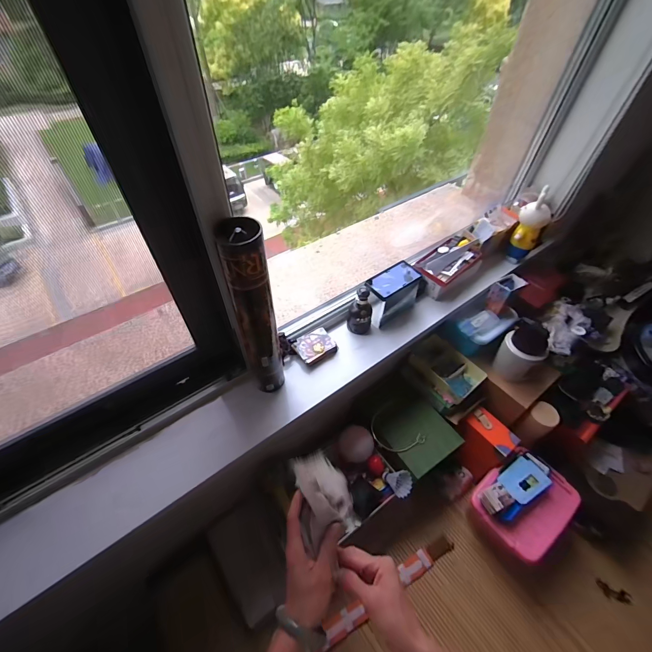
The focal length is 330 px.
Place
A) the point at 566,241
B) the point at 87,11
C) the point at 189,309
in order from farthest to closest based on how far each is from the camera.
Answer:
the point at 566,241, the point at 189,309, the point at 87,11

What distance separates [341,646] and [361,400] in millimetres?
601

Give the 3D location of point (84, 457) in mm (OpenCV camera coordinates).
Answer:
(-469, 255, 637)

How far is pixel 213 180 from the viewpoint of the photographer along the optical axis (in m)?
0.419

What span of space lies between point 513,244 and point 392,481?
0.768m

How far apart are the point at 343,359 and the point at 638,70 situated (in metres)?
0.961

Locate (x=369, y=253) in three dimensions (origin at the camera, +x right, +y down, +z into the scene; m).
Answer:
(0.137, -0.228, 1.033)

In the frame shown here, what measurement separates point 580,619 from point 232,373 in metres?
1.071

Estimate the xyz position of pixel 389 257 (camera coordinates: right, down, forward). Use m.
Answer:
(0.196, -0.211, 1.014)

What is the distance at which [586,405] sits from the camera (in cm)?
92.7

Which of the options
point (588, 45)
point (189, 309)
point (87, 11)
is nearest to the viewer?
point (87, 11)

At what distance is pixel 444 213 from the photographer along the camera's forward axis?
1.070 m

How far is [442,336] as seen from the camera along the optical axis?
1051 millimetres

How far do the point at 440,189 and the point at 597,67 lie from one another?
55.7 cm

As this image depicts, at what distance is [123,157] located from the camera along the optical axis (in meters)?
0.393

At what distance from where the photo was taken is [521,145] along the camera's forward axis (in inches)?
39.58

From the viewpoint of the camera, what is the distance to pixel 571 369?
0.958m

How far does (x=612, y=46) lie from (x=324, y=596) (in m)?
1.253

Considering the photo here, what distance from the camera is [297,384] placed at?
75.5 centimetres

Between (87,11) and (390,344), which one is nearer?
(87,11)

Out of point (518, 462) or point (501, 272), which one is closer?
point (518, 462)

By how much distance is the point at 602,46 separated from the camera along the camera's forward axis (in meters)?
0.784
